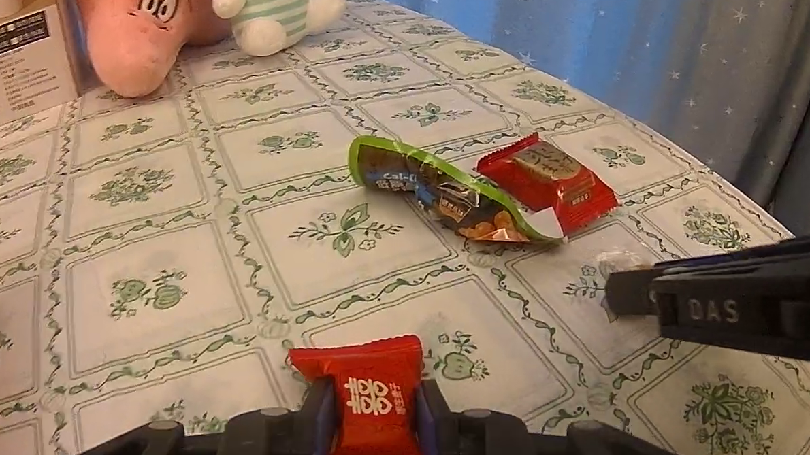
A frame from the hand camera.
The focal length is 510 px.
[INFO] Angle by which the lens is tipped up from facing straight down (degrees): 50
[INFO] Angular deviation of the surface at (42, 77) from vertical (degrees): 3
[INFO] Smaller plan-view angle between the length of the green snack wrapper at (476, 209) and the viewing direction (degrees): 63
